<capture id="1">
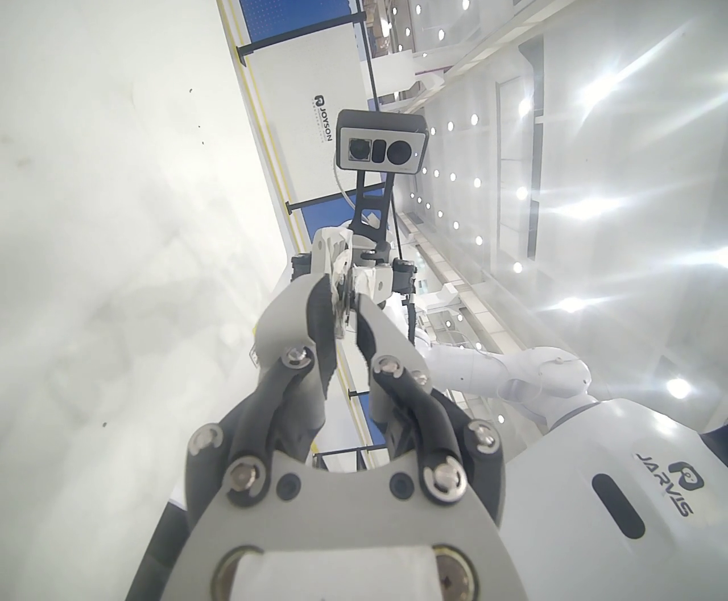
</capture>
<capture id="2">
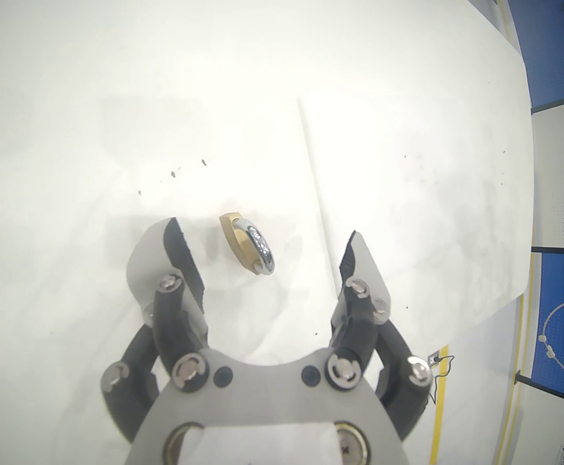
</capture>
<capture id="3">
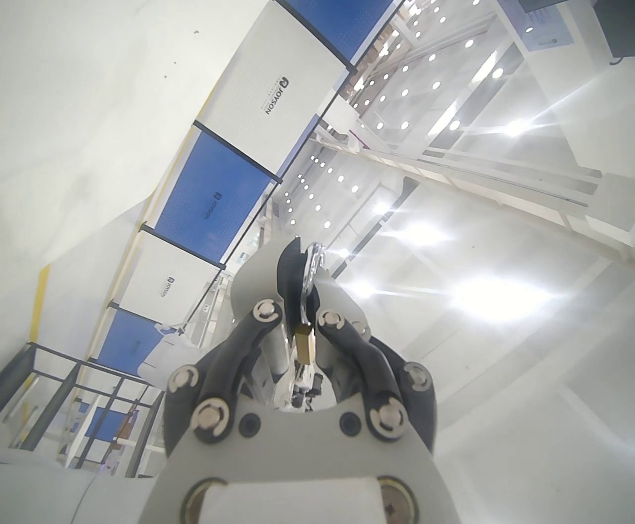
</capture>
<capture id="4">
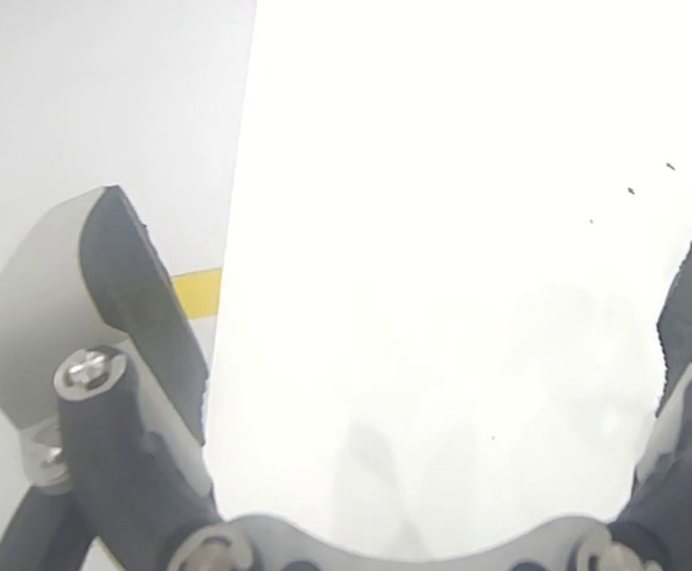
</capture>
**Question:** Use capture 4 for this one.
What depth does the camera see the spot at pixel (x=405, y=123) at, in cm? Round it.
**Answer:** Around 30 cm.

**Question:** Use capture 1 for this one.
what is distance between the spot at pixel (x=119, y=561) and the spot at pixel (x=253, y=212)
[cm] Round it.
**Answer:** Around 47 cm.

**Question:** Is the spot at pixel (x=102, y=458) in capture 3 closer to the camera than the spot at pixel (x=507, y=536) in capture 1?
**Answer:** No.

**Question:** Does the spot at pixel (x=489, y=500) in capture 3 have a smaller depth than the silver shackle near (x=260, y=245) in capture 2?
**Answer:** No.

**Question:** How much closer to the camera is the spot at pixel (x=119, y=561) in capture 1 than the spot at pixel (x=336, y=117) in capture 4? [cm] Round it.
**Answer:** 17 cm.

